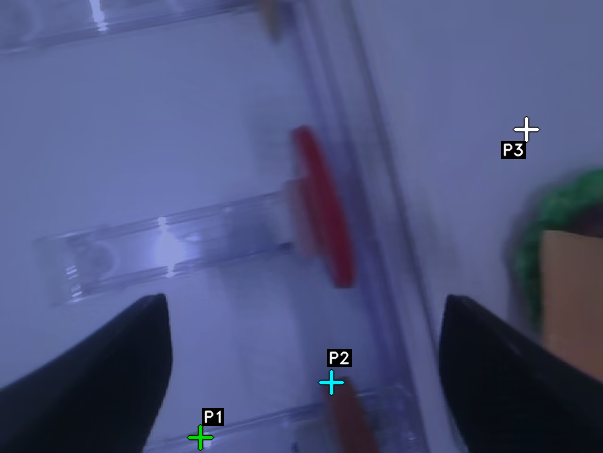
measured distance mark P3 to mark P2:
0.194 metres
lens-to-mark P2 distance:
0.274 metres
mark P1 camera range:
0.269 metres
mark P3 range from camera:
0.287 metres
